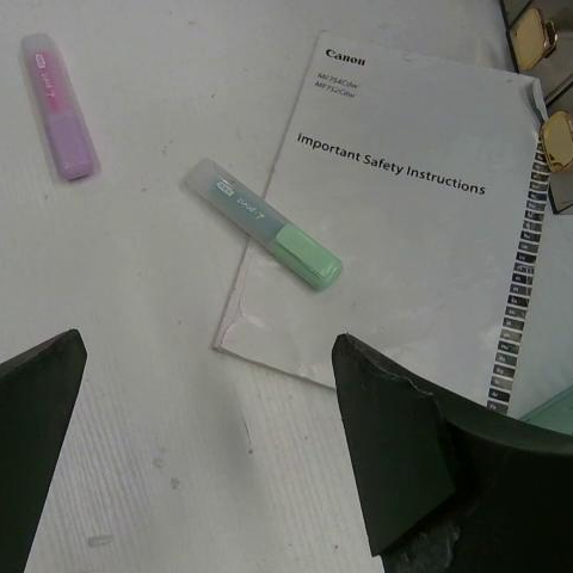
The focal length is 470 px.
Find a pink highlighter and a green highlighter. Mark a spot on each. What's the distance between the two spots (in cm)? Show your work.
Pink highlighter: at (60, 105), depth ≈ 31.7 cm
Green highlighter: at (263, 223), depth ≈ 29.7 cm
Gap in the image plane ≈ 16.1 cm
Depth gap = 31.7 - 29.7 = 2.0 cm
Total distance = sqrt(gap in the image plane^2 + depth gap^2) = sqrt(16.1^2 + 2.0^2) = 16.2 cm
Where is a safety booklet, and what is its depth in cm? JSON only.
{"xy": [406, 239], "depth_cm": 31.2}
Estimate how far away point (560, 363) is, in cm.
30.5
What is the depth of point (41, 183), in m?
0.317
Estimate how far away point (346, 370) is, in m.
0.137
